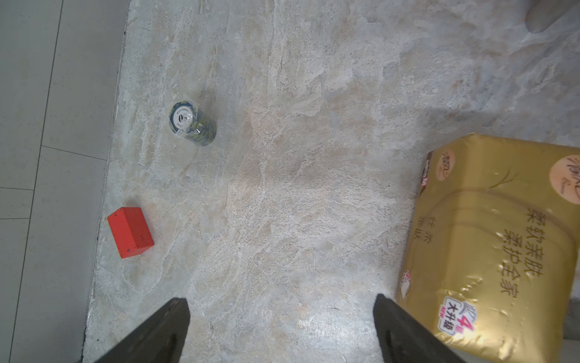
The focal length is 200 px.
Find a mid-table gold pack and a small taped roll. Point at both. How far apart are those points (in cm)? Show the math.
Mid-table gold pack: at (489, 251), depth ≈ 14.4 cm
Small taped roll: at (191, 124), depth ≈ 23.4 cm
Difference across the image ≈ 27.6 cm
Depth difference = 23.4 - 14.4 = 9.0 cm
Straight-line distance = sqrt(difference across the image^2 + depth difference^2) = sqrt(27.6^2 + 9.0^2) = 29.0 cm
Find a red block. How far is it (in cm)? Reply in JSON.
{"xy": [130, 232], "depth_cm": 26.0}
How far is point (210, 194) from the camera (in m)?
0.272
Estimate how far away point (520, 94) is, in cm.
20.8
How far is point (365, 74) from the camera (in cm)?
24.1
